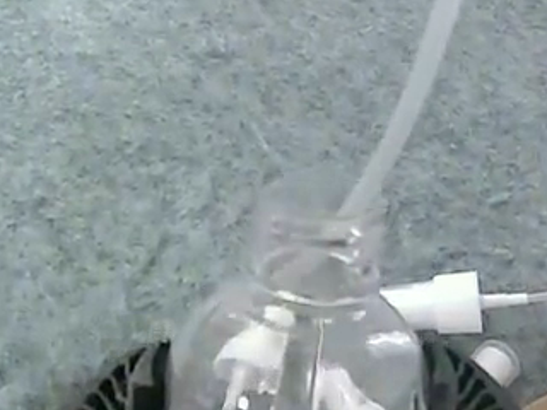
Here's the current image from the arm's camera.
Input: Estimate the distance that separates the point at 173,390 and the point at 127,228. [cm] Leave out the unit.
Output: 18.1
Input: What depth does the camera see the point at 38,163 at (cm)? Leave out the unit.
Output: 31.3
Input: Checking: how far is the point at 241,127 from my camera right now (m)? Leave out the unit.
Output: 0.336
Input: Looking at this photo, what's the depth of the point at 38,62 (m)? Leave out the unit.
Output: 0.344
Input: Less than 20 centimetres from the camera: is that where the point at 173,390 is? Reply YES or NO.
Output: YES
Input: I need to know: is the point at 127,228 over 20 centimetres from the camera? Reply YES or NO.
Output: YES
